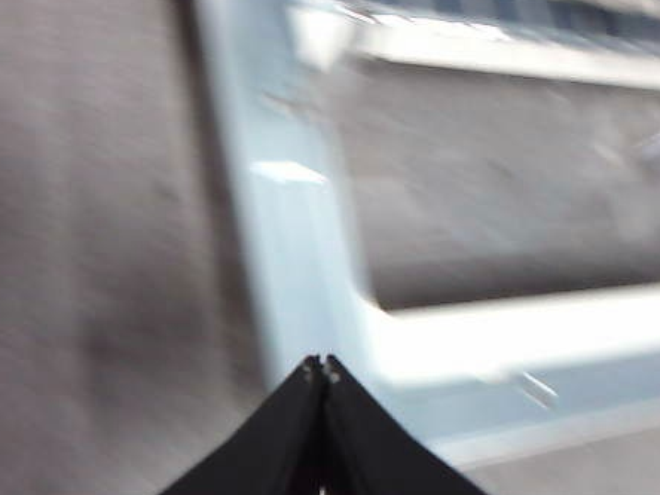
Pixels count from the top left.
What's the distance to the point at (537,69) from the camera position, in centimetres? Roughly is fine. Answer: 32 cm
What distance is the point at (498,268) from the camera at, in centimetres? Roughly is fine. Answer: 28 cm
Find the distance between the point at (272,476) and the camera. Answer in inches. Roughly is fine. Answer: 3 in
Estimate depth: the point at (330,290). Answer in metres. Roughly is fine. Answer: 0.19 m
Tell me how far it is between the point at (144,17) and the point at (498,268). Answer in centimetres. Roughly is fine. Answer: 17 cm
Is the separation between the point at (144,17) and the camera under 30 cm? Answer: yes
